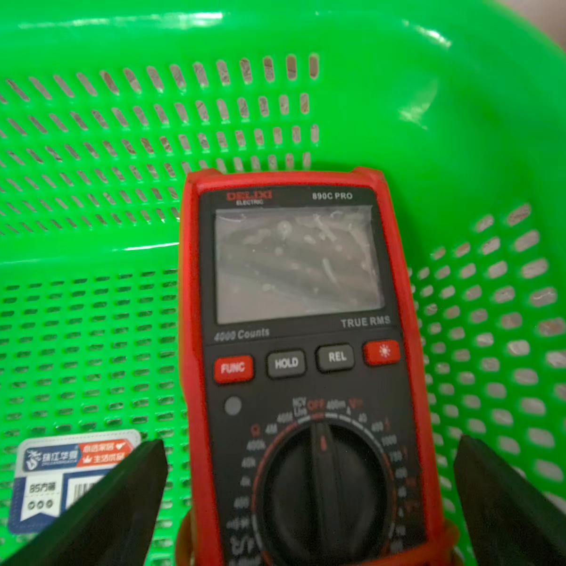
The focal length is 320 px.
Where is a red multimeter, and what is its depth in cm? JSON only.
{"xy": [301, 303], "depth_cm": 10.1}
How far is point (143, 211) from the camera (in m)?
0.150
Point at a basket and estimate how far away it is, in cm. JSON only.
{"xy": [515, 98], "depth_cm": 8.2}
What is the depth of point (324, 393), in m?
0.093
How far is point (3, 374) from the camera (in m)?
0.154
